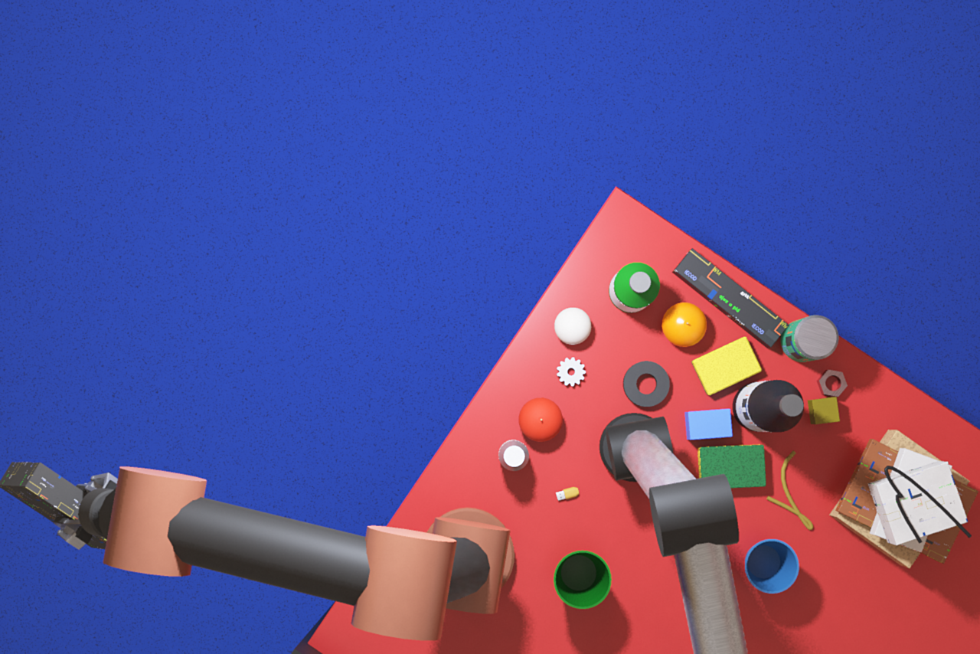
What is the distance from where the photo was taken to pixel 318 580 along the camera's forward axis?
1940 millimetres

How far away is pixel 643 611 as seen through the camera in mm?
2507

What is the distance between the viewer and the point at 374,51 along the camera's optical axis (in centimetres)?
322.5

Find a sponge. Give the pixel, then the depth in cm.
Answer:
(726, 366), 250.3 cm

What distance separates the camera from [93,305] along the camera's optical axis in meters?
3.197

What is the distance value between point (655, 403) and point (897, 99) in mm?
1066

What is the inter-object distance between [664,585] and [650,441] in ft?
1.144

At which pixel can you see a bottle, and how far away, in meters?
[513, 455], 2.412 meters

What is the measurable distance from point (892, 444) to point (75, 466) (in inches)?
62.76

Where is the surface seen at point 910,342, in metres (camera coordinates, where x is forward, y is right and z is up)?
(3.191, 0.826, -0.031)

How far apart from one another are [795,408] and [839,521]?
1.192 ft

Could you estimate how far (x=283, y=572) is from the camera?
194.8 cm

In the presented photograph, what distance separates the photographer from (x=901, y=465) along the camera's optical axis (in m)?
2.408

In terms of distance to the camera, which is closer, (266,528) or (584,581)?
(266,528)

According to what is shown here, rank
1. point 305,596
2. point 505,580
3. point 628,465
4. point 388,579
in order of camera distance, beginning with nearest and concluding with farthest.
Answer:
point 388,579, point 628,465, point 505,580, point 305,596

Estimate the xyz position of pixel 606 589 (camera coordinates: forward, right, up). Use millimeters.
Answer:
(2406, 173, -388)

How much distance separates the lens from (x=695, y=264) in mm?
2498

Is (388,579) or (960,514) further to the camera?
(960,514)

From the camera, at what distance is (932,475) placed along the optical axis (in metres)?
2.351
